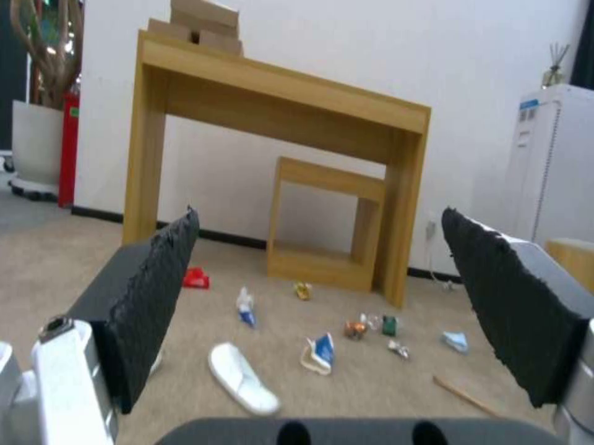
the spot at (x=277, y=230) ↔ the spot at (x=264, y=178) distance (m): 0.28
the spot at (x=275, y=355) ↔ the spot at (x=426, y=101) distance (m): 1.78
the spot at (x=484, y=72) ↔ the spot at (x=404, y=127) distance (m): 1.15
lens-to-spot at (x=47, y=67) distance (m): 2.02
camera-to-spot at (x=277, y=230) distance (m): 2.04
